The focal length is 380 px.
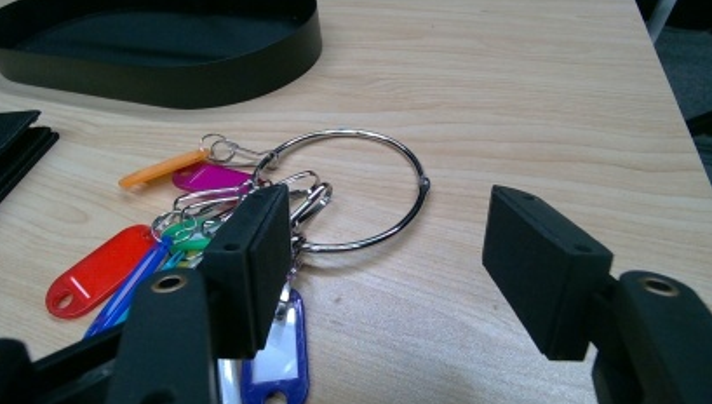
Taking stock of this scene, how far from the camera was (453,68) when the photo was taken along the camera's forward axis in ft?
0.849

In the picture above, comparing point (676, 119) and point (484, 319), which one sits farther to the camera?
point (676, 119)

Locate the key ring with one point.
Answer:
(354, 192)

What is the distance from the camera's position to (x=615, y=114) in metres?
0.211

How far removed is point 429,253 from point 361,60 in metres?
0.176

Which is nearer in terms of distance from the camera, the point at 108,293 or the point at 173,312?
the point at 173,312

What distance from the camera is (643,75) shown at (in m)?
0.235

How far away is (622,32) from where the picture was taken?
278mm

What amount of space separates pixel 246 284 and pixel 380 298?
81mm

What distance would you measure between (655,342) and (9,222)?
0.832 feet

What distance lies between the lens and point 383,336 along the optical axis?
13.3cm

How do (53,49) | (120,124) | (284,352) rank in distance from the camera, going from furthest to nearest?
(53,49) > (120,124) > (284,352)

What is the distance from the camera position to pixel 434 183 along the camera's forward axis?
0.184 meters

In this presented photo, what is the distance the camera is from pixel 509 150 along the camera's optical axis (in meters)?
0.196

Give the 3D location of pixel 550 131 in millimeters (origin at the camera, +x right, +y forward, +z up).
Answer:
(106, 204, 38)

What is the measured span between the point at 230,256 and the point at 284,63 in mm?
206

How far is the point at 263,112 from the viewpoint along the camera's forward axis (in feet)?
0.783

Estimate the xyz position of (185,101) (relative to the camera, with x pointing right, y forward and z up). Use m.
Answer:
(-0.110, 0.243, 0.065)
